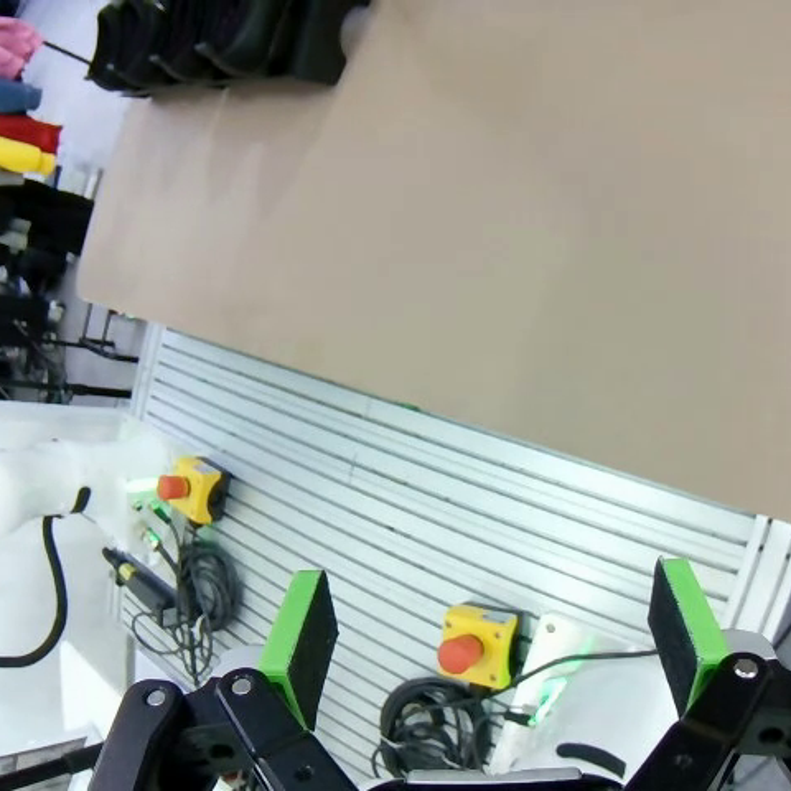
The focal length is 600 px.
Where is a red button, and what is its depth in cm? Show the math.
Pixel: (458, 651)
Endpoints: (439, 654), (482, 654)
Span in the image = 482 − 439 = 43 px
Physical span ≈ 4.4 cm
Distance = focal length × physical span / span in the image = 600 × 4.4 / 43 = 61.4 cm
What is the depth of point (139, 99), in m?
0.815
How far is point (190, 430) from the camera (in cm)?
89.3
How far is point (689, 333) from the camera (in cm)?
45.5
